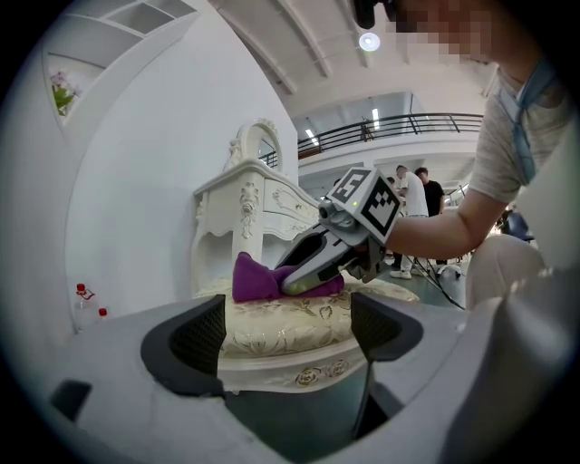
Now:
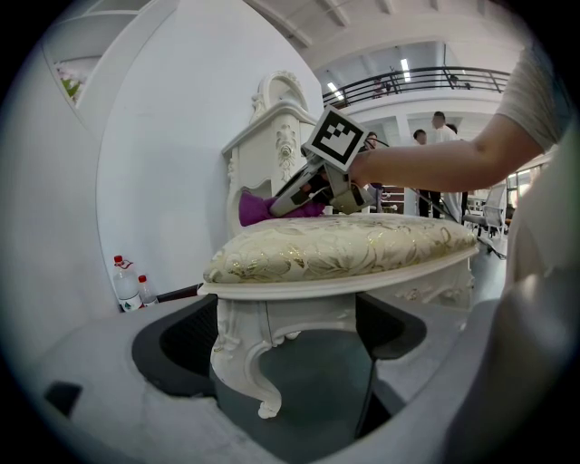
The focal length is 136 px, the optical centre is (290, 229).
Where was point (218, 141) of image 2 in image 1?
[191, 183]
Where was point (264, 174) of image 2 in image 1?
[228, 225]
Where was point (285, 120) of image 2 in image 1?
[251, 178]
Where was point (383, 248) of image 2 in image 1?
[295, 337]
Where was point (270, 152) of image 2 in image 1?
[235, 206]
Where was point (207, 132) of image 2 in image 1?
[182, 172]
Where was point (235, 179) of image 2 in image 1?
[202, 223]
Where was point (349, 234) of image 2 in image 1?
[268, 322]
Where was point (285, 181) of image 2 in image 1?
[244, 237]
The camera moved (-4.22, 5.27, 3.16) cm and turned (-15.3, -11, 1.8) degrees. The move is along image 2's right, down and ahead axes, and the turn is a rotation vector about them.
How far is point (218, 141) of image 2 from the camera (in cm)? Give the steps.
Match in image 1: (191, 183)
Lens distortion: too large to triangulate
Estimated depth ~ 57.6 cm
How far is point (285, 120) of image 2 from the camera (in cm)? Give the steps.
Match in image 1: (251, 178)
Lens distortion: too large to triangulate
Estimated depth ~ 33.8 cm
